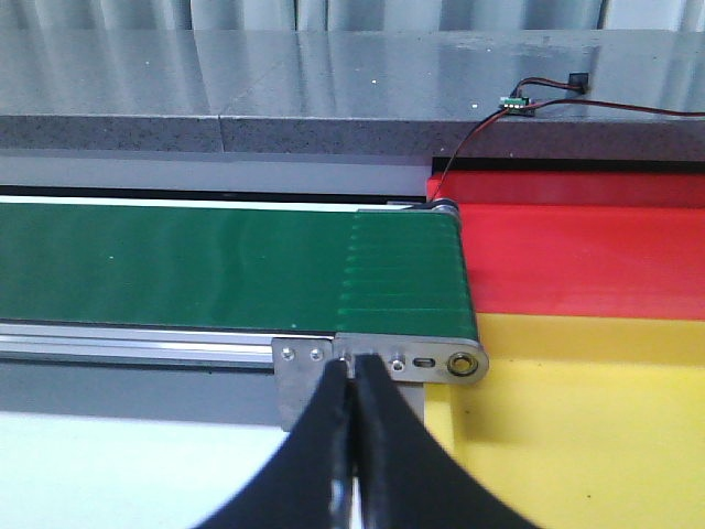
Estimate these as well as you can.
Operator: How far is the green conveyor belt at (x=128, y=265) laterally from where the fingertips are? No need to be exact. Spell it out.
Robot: fifteen centimetres left
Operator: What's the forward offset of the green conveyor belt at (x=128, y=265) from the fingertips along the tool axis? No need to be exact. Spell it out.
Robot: twenty-three centimetres
